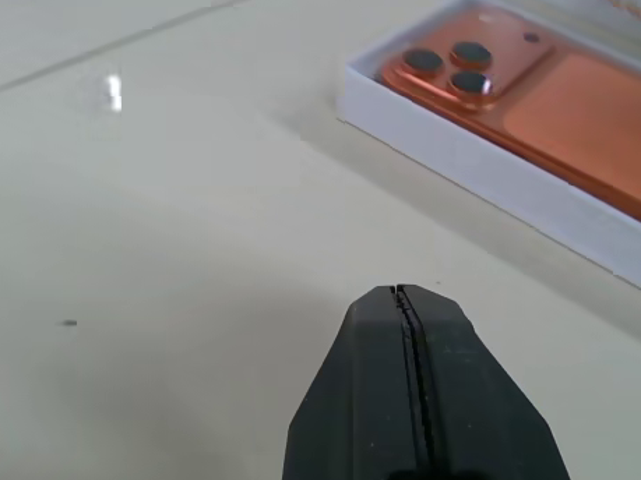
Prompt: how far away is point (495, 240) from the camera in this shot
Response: 16.6 cm.

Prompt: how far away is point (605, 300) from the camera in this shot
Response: 15.3 cm.

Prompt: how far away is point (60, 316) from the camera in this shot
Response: 13.7 cm.

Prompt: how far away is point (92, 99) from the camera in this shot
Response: 19.9 cm.

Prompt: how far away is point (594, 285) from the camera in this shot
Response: 15.6 cm.

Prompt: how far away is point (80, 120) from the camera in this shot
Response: 19.0 cm.

